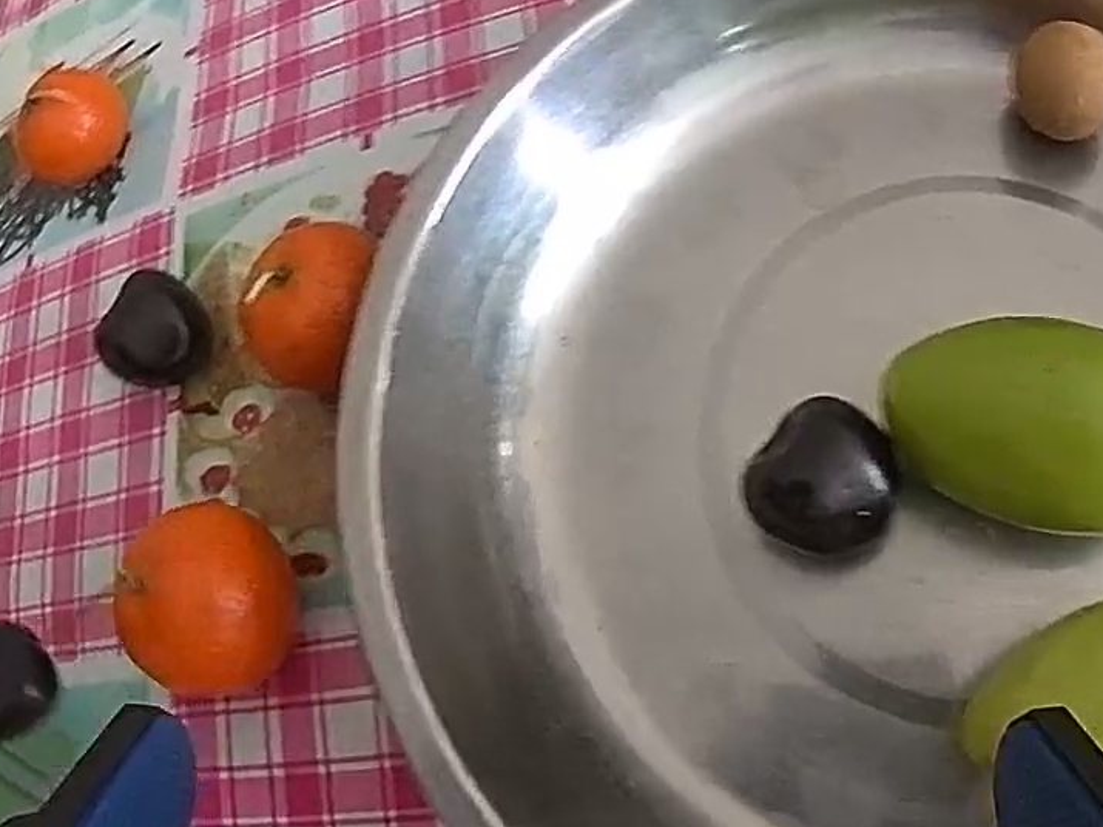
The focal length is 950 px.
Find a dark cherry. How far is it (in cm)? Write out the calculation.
Position in the image: (819, 486)
Edge pixels: (780, 543), (873, 422)
Span in pixels = sqrt((873 - 780)**2 + (543 - 422)**2) = 153 px
Actual span ~ 2.6 cm
Distance = focal length * actual span / span in pixels = 950 * 2.6 / 153 = 16.1 cm
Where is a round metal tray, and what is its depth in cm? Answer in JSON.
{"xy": [750, 173], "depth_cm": 20.0}
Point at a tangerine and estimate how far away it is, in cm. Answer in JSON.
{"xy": [202, 591], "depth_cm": 16.8}
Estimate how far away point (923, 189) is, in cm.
19.0
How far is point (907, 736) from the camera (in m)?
0.16
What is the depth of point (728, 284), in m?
0.19
